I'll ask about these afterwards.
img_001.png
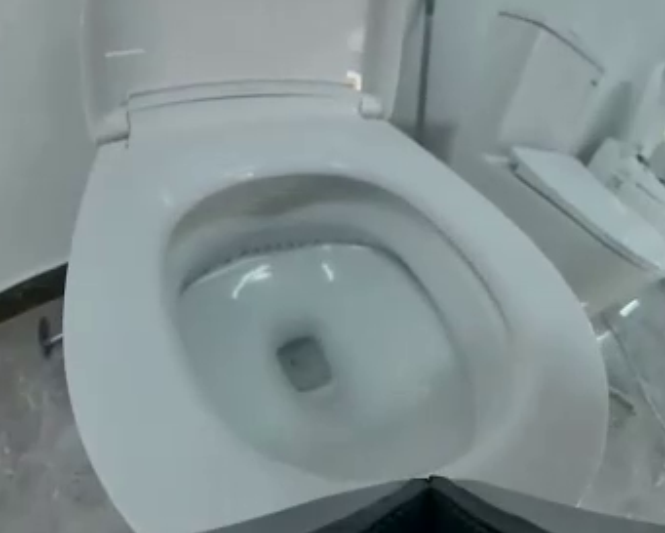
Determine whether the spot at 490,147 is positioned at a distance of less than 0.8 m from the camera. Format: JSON {"answer": true}
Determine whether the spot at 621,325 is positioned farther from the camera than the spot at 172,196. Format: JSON {"answer": true}
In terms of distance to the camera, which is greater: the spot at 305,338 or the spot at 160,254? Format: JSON {"answer": "spot at 305,338"}
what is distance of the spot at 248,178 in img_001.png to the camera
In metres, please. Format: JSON {"answer_m": 0.340}
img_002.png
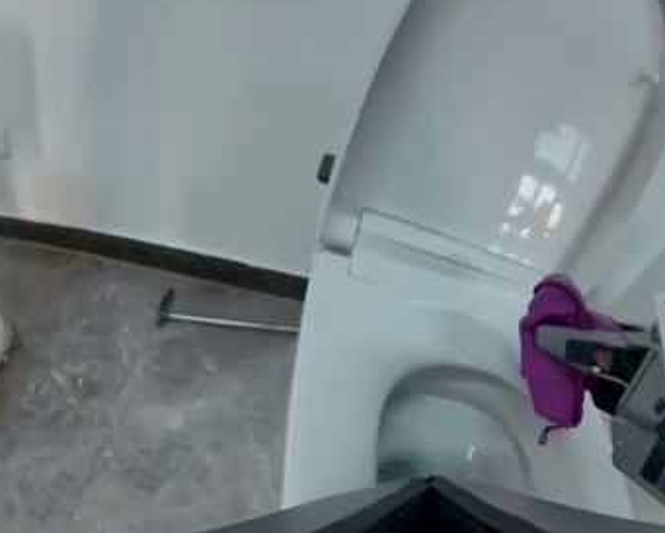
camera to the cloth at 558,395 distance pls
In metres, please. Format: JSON {"answer_m": 0.186}
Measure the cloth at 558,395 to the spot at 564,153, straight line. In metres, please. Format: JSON {"answer_m": 0.326}
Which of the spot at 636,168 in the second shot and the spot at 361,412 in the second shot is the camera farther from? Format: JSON {"answer": "spot at 636,168 in the second shot"}
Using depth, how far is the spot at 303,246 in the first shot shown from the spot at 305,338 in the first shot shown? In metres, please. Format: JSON {"answer_m": 0.155}
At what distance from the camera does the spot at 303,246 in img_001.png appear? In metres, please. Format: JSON {"answer_m": 0.472}
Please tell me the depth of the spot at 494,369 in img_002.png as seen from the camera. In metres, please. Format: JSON {"answer_m": 0.293}
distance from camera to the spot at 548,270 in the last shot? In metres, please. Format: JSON {"answer_m": 0.395}
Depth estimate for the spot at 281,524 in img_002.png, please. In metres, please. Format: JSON {"answer_m": 0.066}
